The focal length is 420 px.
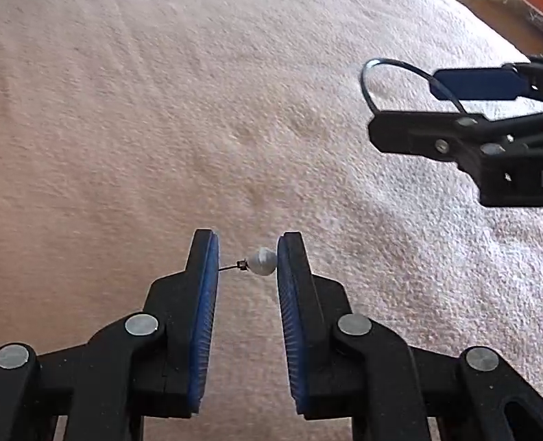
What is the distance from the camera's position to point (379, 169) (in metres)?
0.247

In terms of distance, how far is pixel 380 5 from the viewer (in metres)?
0.378

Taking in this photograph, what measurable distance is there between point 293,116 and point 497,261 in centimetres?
15.4

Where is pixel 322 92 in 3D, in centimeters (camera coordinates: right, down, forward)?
(3.5, -8.4, 27.3)

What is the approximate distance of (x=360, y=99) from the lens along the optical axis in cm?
28.0

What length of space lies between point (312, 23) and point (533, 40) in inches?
58.62

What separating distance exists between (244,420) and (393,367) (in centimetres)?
10.5

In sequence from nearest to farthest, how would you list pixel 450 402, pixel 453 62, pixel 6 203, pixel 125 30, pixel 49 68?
pixel 450 402 < pixel 6 203 < pixel 49 68 < pixel 125 30 < pixel 453 62

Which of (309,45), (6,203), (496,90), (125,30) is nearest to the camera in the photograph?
(6,203)

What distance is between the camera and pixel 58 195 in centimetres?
18.6

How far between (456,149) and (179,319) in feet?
0.394

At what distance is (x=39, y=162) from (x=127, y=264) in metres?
0.074

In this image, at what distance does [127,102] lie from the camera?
231 mm

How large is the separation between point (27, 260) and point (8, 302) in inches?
0.86

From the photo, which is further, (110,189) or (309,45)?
(309,45)

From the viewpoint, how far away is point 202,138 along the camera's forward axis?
0.749 feet

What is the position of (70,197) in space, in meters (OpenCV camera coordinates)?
(-0.096, -0.008, 0.187)

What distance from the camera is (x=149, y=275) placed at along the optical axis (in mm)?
177

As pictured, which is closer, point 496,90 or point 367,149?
point 496,90

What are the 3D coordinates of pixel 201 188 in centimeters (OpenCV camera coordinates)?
(-3.5, -1.6, 21.0)

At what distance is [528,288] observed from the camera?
8.75 inches

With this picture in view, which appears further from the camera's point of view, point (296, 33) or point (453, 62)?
point (453, 62)

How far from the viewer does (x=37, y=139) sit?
199mm
